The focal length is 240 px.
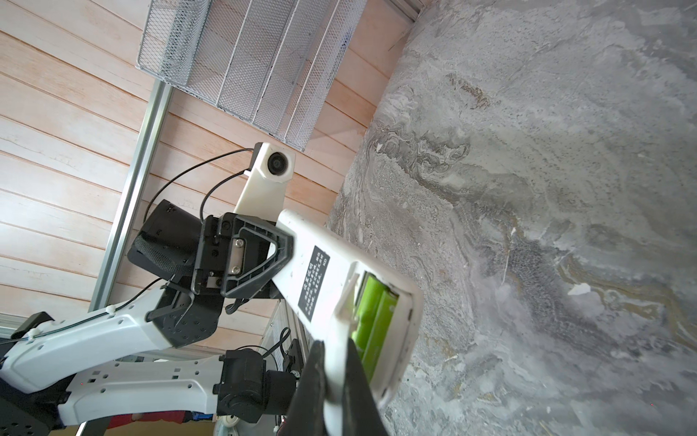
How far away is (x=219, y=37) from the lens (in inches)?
19.79

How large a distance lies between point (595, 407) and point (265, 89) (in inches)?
20.91

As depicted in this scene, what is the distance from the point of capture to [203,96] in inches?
20.28

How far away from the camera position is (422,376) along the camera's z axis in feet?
0.827

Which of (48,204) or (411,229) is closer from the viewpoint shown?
(411,229)

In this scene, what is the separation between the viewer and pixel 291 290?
158 millimetres

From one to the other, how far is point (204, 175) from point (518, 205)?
1.994ft

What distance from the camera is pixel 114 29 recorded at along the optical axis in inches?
19.00

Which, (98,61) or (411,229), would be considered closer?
(411,229)

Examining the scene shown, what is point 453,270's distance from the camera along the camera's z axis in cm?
26.1

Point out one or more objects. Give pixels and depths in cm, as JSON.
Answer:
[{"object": "battery cover", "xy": [341, 325], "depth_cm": 9.2}, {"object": "white remote", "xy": [302, 242], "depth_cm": 15.7}]

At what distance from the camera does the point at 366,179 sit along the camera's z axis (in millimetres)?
511

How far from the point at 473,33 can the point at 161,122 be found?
0.601 m

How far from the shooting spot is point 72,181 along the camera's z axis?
533mm

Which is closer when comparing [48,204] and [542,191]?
[542,191]

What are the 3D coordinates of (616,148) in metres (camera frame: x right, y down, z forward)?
(0.208, -0.044, 0.178)

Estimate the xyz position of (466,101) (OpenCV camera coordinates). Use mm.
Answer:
(182, -141, 327)

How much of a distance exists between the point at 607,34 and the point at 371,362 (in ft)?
1.032
